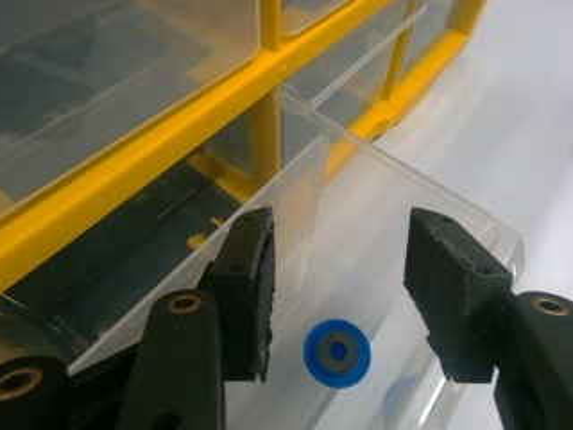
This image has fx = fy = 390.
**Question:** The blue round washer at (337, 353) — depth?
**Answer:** Around 16.7 cm

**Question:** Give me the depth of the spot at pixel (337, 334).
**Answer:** Around 17.0 cm

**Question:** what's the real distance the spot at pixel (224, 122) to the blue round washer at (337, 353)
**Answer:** Around 10.7 cm

